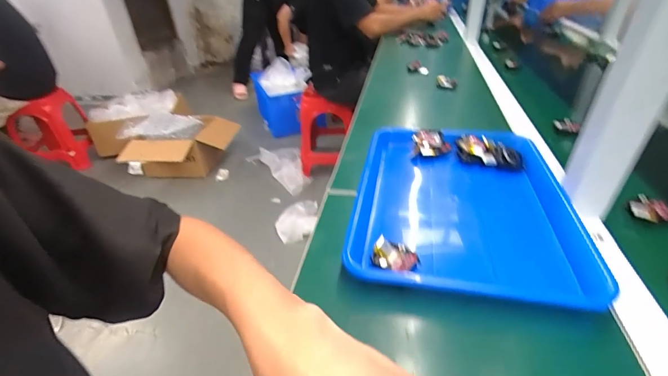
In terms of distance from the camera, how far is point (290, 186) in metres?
1.73

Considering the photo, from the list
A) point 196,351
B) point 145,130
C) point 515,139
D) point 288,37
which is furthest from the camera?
point 288,37

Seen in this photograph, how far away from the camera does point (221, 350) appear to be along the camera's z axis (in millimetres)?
1026

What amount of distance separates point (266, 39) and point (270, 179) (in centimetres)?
134.3

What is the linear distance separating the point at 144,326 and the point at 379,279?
101.3cm

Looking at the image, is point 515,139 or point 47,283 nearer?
point 47,283

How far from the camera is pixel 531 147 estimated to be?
1.679 feet

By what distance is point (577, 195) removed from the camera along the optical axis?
1.299ft

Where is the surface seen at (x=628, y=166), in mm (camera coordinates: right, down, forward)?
(319, -23, 359)

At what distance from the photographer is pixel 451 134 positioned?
1.820ft

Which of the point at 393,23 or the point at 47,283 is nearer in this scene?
the point at 47,283

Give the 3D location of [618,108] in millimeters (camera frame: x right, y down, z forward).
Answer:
(286, -79, 333)

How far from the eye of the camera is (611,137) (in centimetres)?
35.1

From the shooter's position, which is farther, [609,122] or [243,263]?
[609,122]

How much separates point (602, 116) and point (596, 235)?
0.14m

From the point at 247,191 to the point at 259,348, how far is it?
64.69 inches

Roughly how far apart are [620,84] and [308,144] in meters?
1.57

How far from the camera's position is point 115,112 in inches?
78.38

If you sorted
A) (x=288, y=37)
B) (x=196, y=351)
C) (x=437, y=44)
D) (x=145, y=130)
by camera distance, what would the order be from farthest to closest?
(x=288, y=37) → (x=145, y=130) → (x=437, y=44) → (x=196, y=351)

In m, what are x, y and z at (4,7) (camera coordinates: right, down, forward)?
(-1.640, -0.897, 1.651)

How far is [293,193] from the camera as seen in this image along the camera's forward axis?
1.72m

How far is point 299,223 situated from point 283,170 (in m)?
0.41

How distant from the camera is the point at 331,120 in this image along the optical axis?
2269 millimetres
